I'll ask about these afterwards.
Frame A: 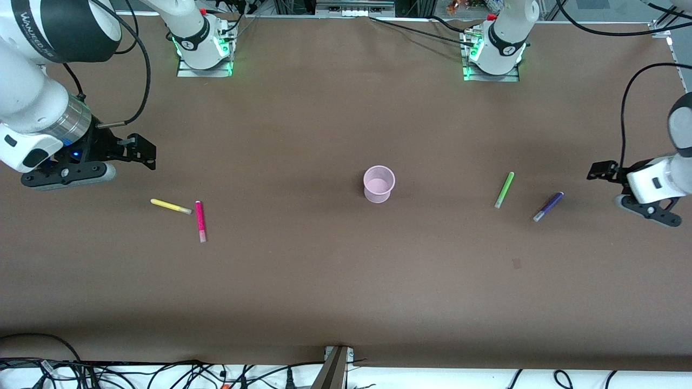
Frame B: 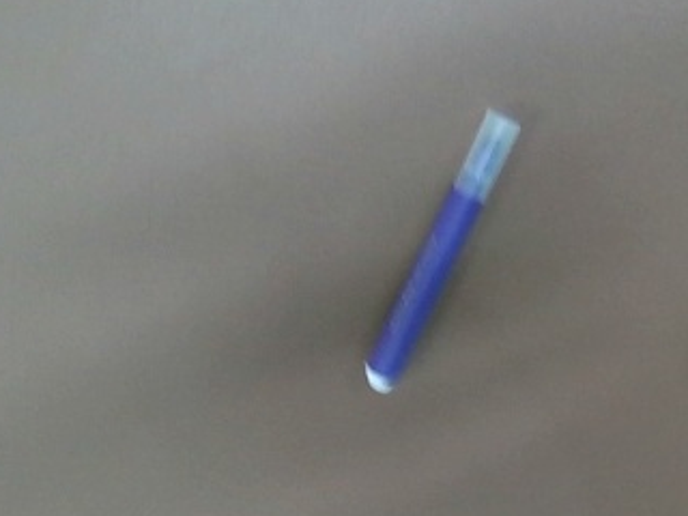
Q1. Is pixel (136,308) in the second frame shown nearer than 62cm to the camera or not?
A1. yes

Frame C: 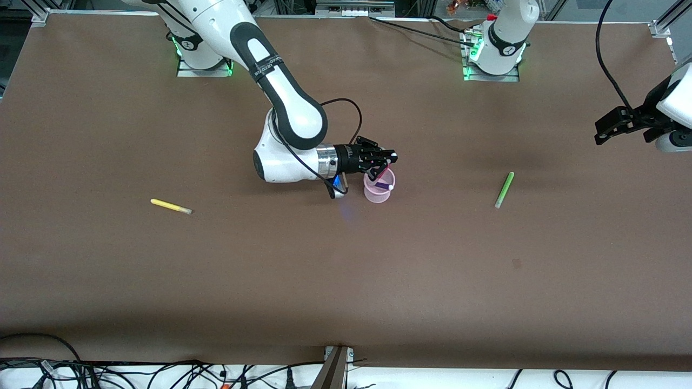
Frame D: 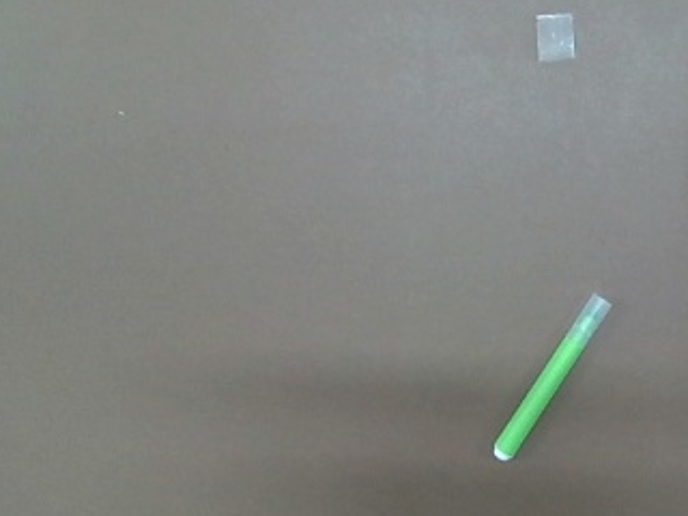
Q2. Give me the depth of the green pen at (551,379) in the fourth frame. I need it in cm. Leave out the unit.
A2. 54.8

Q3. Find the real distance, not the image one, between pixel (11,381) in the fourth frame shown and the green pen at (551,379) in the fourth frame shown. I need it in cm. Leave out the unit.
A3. 38.9

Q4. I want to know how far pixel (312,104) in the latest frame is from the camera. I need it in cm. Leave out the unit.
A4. 57.8

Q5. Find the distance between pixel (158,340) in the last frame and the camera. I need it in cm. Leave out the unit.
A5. 61.3

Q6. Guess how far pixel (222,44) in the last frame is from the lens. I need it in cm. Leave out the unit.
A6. 58.7

